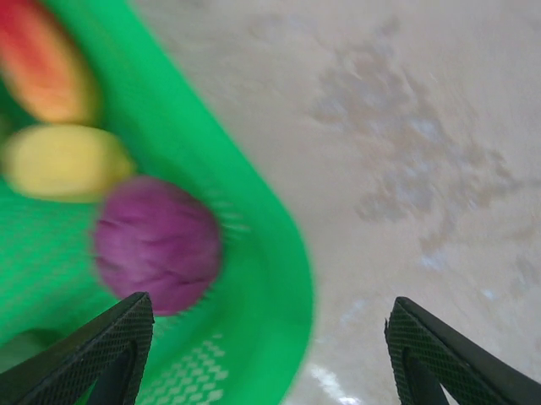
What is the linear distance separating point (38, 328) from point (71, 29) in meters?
0.194

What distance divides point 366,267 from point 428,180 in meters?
0.082

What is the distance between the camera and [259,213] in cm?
14.6

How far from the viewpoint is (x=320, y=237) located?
23.8 cm

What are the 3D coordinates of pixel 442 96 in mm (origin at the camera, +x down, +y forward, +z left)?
(-83, 265, -139)

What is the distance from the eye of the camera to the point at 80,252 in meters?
0.221

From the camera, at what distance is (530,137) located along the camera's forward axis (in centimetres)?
26.3

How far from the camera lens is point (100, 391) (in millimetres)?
79

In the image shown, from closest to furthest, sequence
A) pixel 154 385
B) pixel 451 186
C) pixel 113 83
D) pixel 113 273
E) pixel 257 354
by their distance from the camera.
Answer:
pixel 257 354
pixel 113 273
pixel 154 385
pixel 113 83
pixel 451 186

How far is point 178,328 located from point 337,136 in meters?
0.176

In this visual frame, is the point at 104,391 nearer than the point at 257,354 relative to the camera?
Yes

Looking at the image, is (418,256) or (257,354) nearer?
(257,354)

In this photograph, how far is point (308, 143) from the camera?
250 mm

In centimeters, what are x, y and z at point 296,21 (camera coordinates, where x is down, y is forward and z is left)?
(-14.5, 26.8, -2.2)

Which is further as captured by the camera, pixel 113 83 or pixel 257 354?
pixel 113 83

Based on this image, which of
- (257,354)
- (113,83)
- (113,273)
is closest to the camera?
(257,354)

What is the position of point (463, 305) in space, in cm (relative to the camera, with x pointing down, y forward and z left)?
(7.6, 23.6, -14.0)

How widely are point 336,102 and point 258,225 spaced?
0.497 ft

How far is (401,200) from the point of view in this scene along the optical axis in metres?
0.247

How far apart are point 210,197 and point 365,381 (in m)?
0.163

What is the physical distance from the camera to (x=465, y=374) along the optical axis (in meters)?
0.062

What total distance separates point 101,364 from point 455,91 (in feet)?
0.974

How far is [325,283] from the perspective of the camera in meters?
0.233
